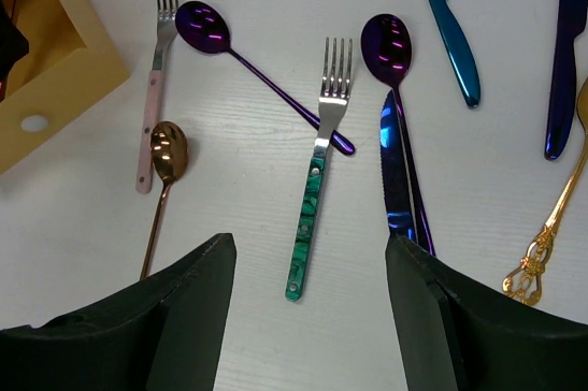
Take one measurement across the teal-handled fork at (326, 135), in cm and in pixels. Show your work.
Actual size ≈ 21.5 cm
Edges: (300, 298), (342, 39)
Size in the image = √((342 − 300)² + (298 − 39)²) = 262 px
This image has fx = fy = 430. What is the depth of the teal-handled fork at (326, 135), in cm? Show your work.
Depth = focal length × actual size ÷ size in the image = 430 × 21.5 ÷ 262 = 35.3 cm
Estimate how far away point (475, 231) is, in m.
0.31
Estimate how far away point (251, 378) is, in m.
0.33
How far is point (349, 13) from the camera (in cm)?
36.4
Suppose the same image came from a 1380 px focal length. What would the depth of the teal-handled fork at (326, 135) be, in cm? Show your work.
Depth = focal length × actual size ÷ size in the image = 1380 × 21.5 ÷ 262 = 113.2 cm
